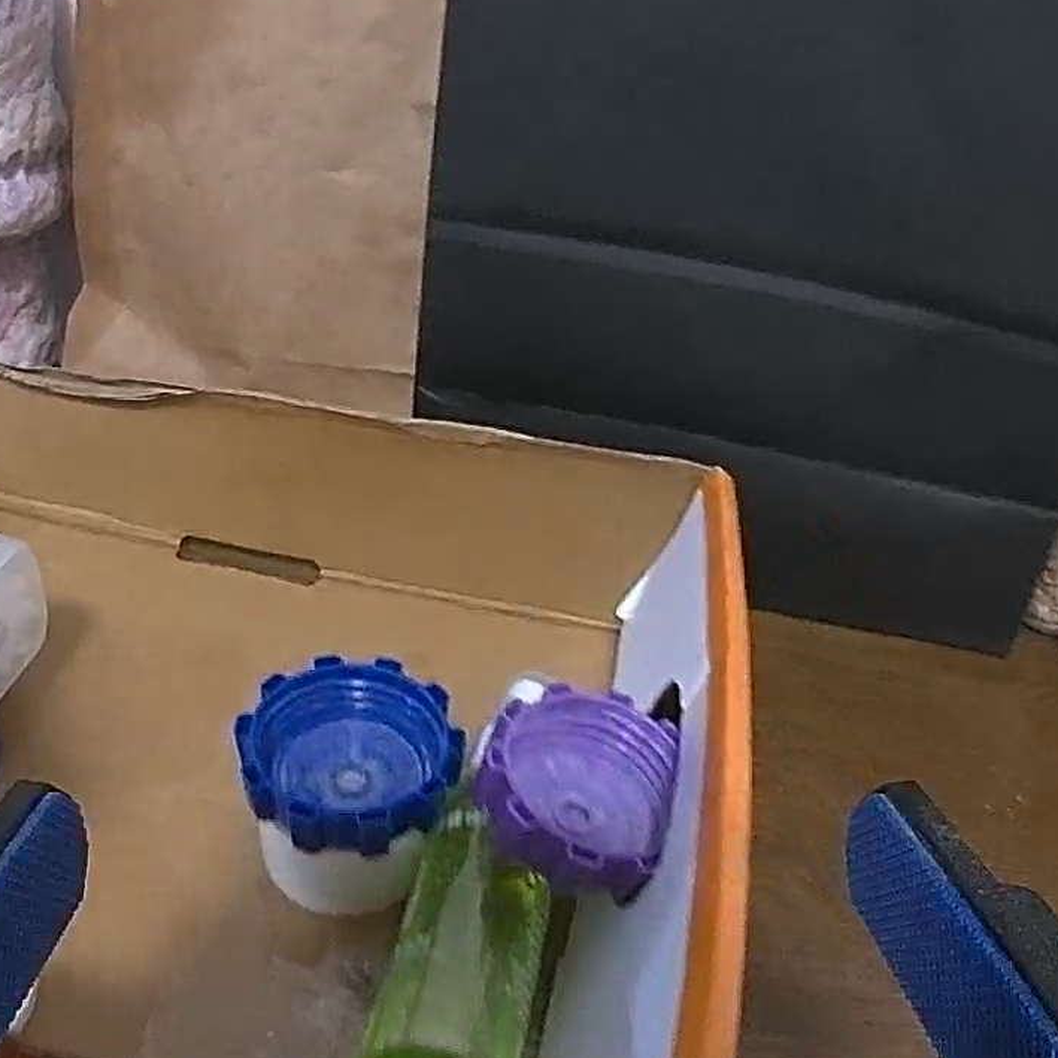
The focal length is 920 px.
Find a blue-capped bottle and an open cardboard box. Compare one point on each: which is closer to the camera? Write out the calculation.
Blue-capped bottle: at (348, 766), depth ≈ 20.5 cm
Open cardboard box: at (712, 785), depth ≈ 17.2 cm
Comparison: 17.2 < 20.5
Closer to the camera: open cardboard box
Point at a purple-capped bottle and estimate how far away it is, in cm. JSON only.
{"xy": [570, 785], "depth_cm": 19.1}
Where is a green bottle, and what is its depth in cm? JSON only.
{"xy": [461, 972], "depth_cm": 17.0}
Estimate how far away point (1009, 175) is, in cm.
24.6
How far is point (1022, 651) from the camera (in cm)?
32.1
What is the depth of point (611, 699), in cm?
21.8
